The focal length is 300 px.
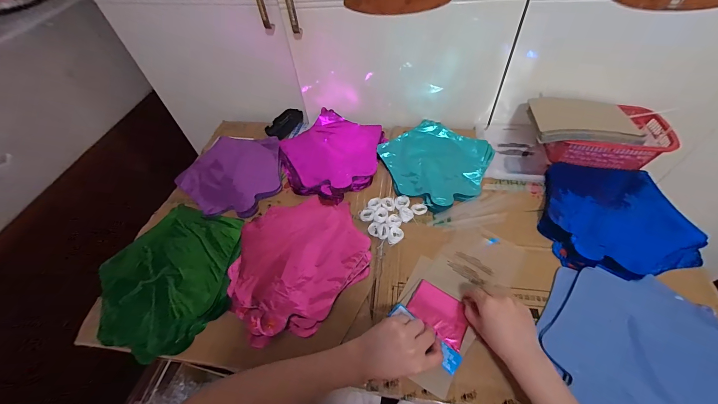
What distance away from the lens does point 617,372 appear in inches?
15.97

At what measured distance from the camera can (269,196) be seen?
2.052 feet

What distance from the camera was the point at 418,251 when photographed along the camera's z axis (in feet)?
1.728

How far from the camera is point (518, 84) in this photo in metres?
0.652

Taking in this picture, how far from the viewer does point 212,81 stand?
3.312ft

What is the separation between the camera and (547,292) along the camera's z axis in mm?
471

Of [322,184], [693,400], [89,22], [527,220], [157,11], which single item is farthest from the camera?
[157,11]

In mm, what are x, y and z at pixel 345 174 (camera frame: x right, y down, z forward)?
(-29, -58, 643)

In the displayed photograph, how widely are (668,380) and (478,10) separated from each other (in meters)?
0.641

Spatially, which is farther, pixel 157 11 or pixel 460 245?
pixel 157 11

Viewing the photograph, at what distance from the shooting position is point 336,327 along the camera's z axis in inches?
18.51

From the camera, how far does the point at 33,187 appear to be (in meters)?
0.720

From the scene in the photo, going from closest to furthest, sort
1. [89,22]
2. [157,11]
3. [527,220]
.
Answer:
[527,220] < [89,22] < [157,11]

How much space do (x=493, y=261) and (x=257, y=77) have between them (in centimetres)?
102.2

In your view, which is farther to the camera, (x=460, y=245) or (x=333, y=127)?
(x=333, y=127)

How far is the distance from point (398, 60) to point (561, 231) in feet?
1.504

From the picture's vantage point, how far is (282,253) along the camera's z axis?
536 millimetres

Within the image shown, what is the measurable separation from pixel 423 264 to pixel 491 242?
4.96 inches

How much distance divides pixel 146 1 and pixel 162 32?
7.4 cm

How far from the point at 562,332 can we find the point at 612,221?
0.246m

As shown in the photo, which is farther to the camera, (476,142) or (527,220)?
(476,142)

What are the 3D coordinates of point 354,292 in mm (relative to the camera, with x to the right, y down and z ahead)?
(-7, 149, 497)

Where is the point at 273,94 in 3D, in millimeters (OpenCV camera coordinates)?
(-327, -412, 1158)
